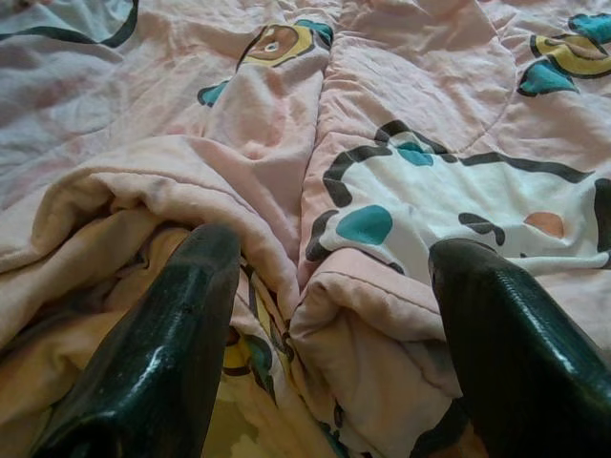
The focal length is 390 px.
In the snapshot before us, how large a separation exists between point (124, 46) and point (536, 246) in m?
0.37

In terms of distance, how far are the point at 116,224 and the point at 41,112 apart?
0.17 m

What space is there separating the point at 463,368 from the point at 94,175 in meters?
0.17

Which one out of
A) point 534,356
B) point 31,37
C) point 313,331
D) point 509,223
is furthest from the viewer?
point 31,37

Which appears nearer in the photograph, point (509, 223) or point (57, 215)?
point (57, 215)

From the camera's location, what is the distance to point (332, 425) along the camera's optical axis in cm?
17.6

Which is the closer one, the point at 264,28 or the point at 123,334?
the point at 123,334

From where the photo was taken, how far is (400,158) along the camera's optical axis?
0.27 meters

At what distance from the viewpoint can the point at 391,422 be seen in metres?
0.17

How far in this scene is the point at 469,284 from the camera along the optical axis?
7.9cm

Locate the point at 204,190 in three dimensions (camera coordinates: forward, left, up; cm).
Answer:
(19.5, 5.1, 1.9)

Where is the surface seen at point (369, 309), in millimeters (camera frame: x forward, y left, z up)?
(156, -26, -33)

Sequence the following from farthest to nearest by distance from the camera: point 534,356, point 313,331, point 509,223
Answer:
point 509,223, point 313,331, point 534,356

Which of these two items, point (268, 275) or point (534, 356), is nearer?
point (534, 356)

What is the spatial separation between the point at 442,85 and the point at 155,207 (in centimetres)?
26.5

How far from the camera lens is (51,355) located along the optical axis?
0.608 feet

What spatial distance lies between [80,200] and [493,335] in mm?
185

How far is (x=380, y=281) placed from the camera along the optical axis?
0.539 feet

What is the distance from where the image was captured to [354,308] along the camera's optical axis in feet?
0.52

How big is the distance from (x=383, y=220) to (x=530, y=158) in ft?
0.49

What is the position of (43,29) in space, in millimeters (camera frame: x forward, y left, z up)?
(319, 218, 166)

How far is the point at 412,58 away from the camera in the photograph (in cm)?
34.7

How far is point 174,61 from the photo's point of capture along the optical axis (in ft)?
1.09
